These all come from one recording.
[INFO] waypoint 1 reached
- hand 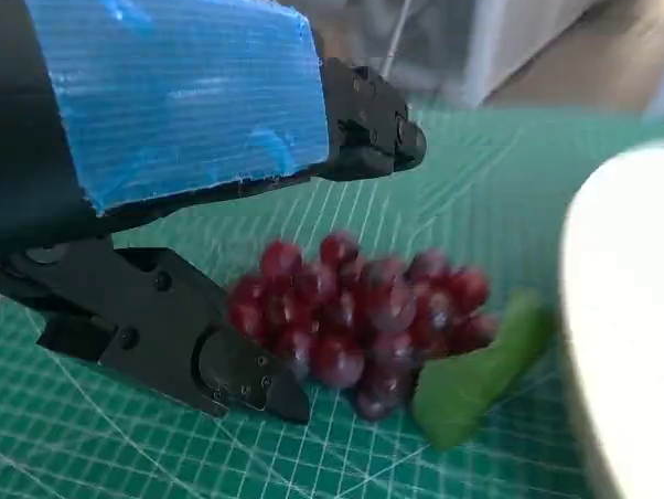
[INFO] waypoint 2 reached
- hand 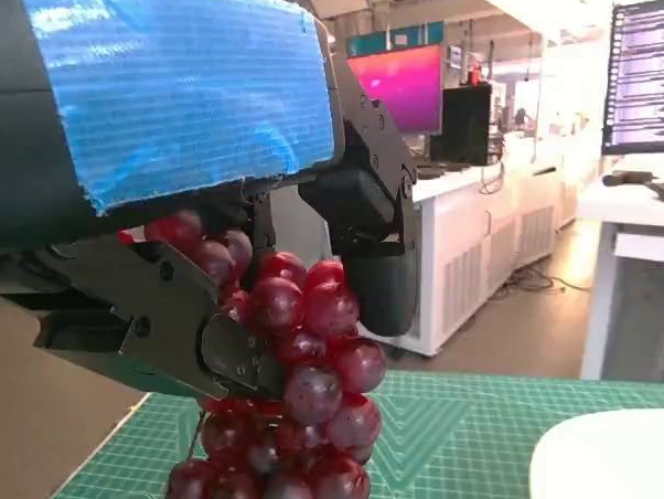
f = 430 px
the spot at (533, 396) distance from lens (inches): 14.7
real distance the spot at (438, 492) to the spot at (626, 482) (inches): 4.3
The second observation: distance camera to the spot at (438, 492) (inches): 10.9
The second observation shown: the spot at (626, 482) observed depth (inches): 9.8
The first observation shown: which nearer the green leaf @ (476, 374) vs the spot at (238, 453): green leaf @ (476, 374)
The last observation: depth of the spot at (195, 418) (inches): 14.2
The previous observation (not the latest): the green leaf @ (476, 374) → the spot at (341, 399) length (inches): 2.6
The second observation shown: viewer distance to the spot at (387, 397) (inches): 15.1
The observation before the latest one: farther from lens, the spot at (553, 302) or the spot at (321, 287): spot at (553, 302)
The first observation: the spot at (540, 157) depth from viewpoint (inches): 12.0
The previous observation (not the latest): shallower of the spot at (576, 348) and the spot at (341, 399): spot at (576, 348)
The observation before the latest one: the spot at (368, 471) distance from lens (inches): 6.5
